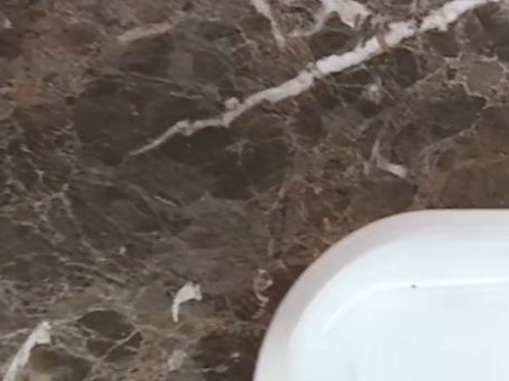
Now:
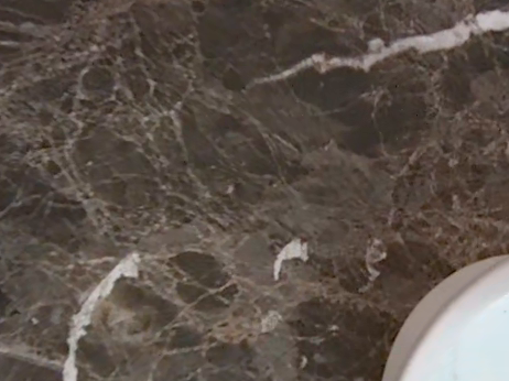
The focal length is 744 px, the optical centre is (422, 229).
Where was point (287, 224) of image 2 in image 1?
[178, 270]
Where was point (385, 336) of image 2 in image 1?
hidden
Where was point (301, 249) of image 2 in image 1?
[194, 290]
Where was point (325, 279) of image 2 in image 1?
[220, 313]
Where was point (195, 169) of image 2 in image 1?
[88, 238]
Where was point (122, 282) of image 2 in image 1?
[37, 349]
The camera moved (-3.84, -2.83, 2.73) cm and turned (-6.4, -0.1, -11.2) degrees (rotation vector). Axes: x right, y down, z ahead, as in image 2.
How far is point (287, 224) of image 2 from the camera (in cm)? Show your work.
In image 1: (178, 270)
Lens distortion: small
Without the rotation = (178, 270) rotated by (6.4, 0.1, 11.2) degrees = (183, 139)
Disparity in x = 183 - 287 = -104 px
Pixels from centre = 183 - 422 = -239 px
Depth = (focal length · move right - pixels from centre · move ahead) / disparity = (744 · (-3.84) - (-239) · 2.73) / (-104) = (-2856.96 - (-652.47)) / (-104) = -2204.49 / (-104) = 21.2 cm
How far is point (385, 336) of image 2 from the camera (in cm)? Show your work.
In image 1: hidden, so can't triangulate
Depth by eye ≈ 22.3 cm
